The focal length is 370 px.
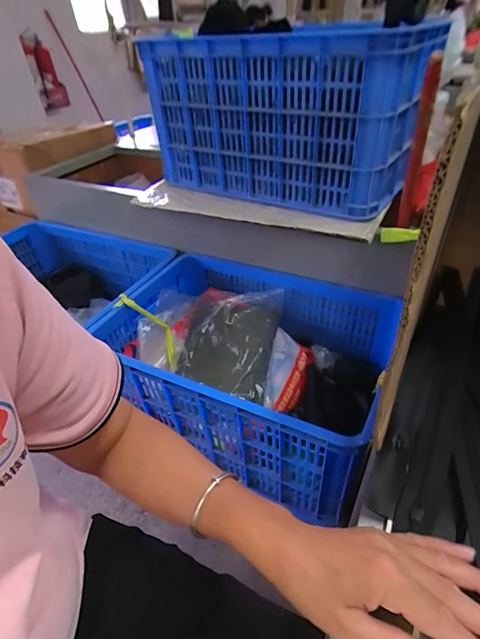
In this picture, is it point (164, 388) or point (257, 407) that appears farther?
point (164, 388)

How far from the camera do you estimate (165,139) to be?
0.935 meters

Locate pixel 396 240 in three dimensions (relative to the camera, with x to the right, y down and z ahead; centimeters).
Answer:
(31.3, -15.6, 74.1)

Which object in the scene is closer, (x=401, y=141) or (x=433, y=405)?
(x=433, y=405)

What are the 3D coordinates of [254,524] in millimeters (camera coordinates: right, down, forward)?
(12, 162, 283)

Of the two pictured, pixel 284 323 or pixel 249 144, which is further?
pixel 284 323

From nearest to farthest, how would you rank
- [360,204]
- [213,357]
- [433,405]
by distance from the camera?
1. [433,405]
2. [360,204]
3. [213,357]

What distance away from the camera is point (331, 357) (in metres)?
0.931

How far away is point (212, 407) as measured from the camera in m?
0.685

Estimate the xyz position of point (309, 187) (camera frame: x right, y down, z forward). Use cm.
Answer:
(14.7, -27.5, 79.1)

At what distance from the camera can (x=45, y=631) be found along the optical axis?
0.262 meters

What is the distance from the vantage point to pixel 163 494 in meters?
0.334

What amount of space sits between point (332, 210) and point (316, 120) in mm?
173

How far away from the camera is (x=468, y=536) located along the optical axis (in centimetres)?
28.5

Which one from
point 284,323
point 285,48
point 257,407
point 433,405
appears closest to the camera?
point 433,405

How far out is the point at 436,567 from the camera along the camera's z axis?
24.9cm

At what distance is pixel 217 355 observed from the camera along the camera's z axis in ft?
2.764

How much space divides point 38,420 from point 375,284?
0.751m

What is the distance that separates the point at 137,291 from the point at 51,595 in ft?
2.460

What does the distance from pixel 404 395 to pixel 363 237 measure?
426 mm

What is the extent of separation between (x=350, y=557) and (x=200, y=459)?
0.162 meters

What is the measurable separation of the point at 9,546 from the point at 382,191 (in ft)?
2.711

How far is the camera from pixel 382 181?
765 millimetres
